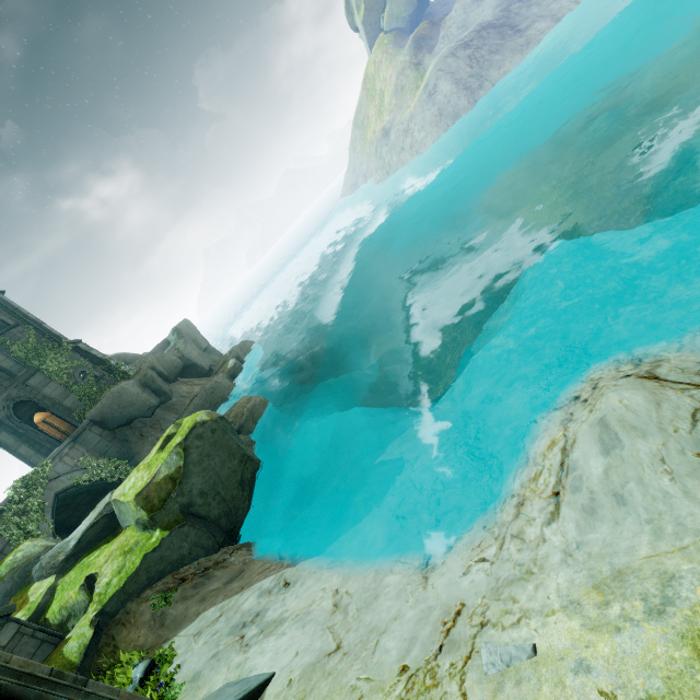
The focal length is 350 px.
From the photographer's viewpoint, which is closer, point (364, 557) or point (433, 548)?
point (433, 548)

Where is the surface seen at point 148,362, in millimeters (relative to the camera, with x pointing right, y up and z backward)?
(-13495, -841, -23406)

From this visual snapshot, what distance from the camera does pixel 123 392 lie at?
20.2 meters

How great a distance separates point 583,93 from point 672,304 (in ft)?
82.1

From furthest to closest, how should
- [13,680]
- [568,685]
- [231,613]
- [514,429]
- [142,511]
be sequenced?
[142,511], [231,613], [514,429], [13,680], [568,685]

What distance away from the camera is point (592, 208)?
64.1ft

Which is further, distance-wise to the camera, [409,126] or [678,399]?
[409,126]

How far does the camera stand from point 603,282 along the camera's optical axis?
6.79 meters

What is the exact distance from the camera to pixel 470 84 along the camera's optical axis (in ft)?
97.2

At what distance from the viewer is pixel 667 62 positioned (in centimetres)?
1850

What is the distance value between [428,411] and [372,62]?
61.0 meters

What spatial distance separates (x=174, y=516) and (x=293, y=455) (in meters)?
5.11

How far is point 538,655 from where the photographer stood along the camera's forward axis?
2809mm

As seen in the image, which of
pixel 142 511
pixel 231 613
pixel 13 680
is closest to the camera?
pixel 13 680

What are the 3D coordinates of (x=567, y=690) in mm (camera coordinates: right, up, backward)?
(1516, -2378, -2443)

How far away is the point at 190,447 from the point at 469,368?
7166 mm

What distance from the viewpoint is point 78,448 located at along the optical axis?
1750 cm

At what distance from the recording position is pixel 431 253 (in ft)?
92.6

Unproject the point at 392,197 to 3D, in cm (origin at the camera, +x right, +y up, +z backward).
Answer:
(456, 1654, -3794)

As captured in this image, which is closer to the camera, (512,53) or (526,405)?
(526,405)

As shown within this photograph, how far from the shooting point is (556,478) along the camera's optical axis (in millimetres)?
4348

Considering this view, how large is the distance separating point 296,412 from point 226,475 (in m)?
8.47

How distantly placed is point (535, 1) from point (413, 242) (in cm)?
2255
